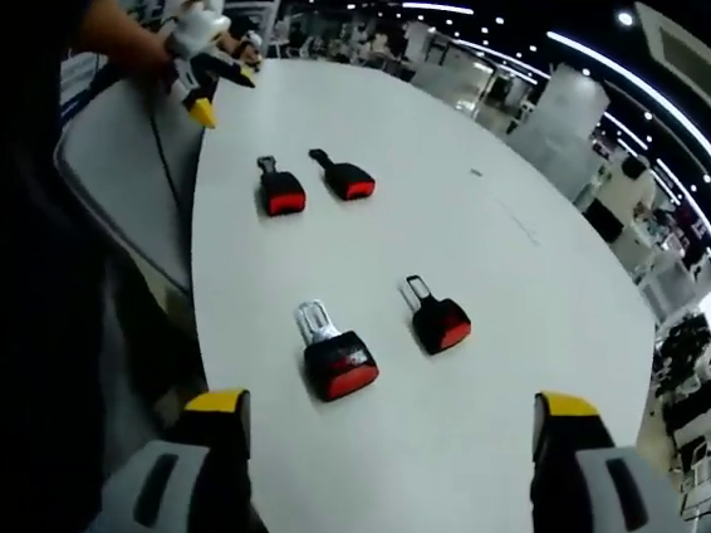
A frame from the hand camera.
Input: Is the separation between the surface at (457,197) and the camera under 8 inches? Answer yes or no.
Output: No.
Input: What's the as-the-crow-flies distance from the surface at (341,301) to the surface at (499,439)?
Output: 8.8 inches.
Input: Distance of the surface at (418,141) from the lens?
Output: 25.0 inches.
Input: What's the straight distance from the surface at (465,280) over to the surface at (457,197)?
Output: 8.6 inches.
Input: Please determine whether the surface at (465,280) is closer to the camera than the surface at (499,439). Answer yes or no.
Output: No.
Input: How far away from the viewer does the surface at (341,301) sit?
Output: 10.5 inches.
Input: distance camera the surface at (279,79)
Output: 32.1 inches.
